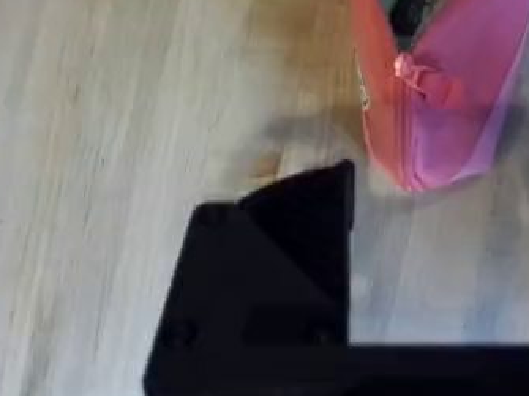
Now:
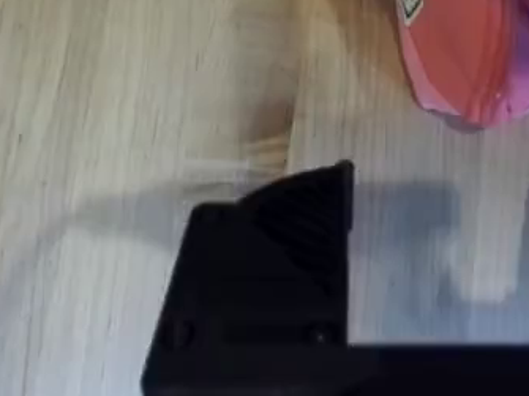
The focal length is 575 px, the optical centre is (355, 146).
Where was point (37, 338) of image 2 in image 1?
[107, 292]
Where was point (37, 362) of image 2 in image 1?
[106, 306]
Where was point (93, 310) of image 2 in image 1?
[141, 279]
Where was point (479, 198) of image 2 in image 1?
[408, 236]
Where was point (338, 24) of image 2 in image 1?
[319, 97]
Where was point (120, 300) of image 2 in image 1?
[158, 275]
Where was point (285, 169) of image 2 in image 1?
hidden
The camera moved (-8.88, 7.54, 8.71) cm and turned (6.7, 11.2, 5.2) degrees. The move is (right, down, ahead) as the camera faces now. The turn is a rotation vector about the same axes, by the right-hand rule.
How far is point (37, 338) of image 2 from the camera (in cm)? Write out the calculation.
Same point in image 1: (107, 292)
Lens distortion: small
With the camera's turn undone = (107, 292) rotated by (-6.7, -11.2, -5.2) degrees = (-35, 419)
Shift in y = 419 − 338 = 81 px
Pixels from centre = 419 − 146 = 273 px
Depth = (focal length × move down − pixels from centre × move ahead) / shift = (575 × 7.54 − 273 × 8.71) / 81 = (4335.5 − 2377.83) / 81 = 1957.67 / 81 = 24.2 cm
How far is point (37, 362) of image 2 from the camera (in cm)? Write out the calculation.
Same point in image 1: (106, 306)
Lens distortion: small
With the camera's turn undone = (106, 306) rotated by (-6.7, -11.2, -5.2) degrees = (-36, 437)
Shift in y = 437 − 362 = 75 px
Pixels from centre = 437 − 146 = 291 px
Depth = (focal length × move down − pixels from centre × move ahead) / shift = (575 × 7.54 − 291 × 8.71) / 75 = (4335.5 − 2534.61) / 75 = 1800.89 / 75 = 24.0 cm
